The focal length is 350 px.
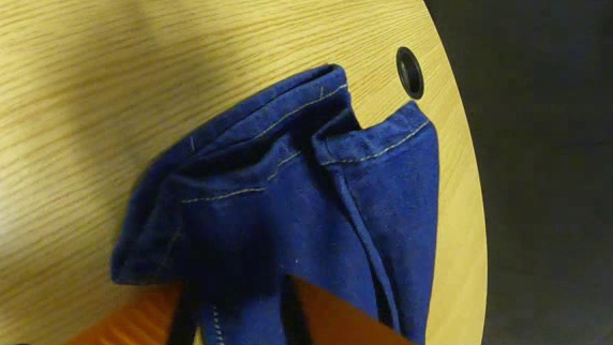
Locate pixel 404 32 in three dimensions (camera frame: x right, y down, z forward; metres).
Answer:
(0.112, -0.165, 0.333)

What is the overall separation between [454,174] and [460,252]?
0.126m

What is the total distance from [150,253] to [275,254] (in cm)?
5.9

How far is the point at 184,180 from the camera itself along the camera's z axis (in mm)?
130

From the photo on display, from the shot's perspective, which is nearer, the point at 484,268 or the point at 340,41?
the point at 340,41

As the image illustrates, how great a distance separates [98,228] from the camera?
11.2 centimetres

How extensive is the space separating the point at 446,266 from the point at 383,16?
0.328 meters

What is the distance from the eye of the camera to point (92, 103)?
0.110 meters

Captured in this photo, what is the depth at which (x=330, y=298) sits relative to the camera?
0.127 m

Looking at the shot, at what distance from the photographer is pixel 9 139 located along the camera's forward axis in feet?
0.284

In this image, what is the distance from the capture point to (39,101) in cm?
9.4

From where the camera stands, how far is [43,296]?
0.092 m

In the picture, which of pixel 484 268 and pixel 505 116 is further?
pixel 484 268

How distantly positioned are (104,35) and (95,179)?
68 millimetres

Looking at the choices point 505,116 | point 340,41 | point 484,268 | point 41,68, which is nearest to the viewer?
point 41,68

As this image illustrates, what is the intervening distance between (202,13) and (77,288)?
155mm

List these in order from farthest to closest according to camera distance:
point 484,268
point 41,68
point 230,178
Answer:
point 484,268 → point 230,178 → point 41,68

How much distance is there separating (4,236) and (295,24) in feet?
0.673

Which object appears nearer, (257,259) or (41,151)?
(41,151)

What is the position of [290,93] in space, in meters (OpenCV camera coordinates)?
(-0.008, -0.047, 0.178)

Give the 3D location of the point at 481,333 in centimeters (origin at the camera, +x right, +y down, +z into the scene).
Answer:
(45.1, 45.5, 68.3)

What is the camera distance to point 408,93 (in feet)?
1.055

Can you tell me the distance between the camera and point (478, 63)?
1.360 feet
